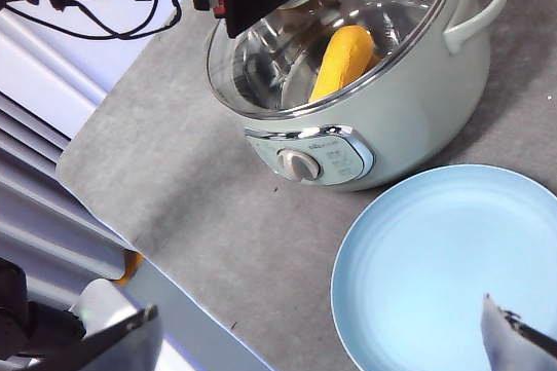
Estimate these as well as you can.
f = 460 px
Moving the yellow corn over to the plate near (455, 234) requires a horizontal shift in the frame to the right.
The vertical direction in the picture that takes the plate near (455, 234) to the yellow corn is up.
